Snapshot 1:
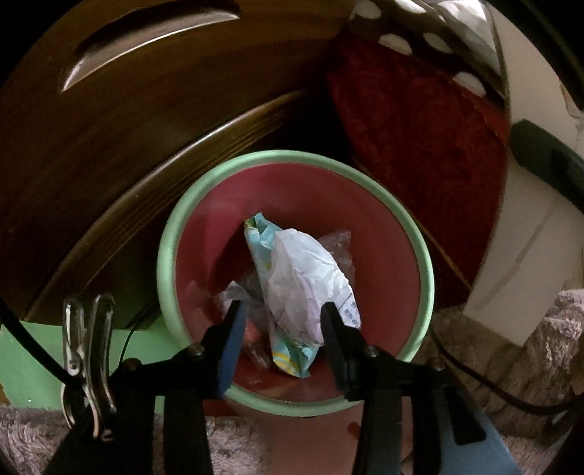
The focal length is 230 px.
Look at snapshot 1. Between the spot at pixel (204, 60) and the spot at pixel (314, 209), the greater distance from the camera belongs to the spot at pixel (314, 209).
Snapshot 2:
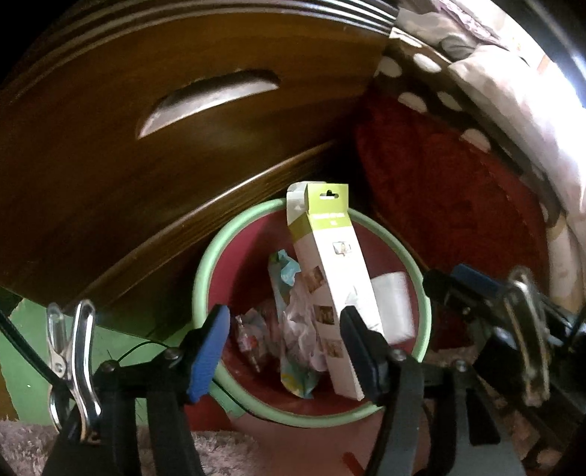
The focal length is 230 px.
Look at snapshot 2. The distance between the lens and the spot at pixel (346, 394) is 17.6 cm.
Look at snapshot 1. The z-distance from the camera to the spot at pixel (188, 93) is 10.9 cm.
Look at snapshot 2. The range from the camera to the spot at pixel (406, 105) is 21.0 cm.
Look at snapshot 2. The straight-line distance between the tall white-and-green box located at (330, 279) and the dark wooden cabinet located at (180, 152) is 16.4 cm.
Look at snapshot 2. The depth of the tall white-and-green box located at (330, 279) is 20.7 cm.
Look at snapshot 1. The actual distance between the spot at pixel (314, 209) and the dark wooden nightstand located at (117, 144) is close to 20.6 cm.
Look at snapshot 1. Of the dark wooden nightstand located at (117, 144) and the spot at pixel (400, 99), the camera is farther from the spot at pixel (400, 99).
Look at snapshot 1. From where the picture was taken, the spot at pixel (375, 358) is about 6.7 cm away.
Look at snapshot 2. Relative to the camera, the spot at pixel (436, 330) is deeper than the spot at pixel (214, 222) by 10.8 cm.
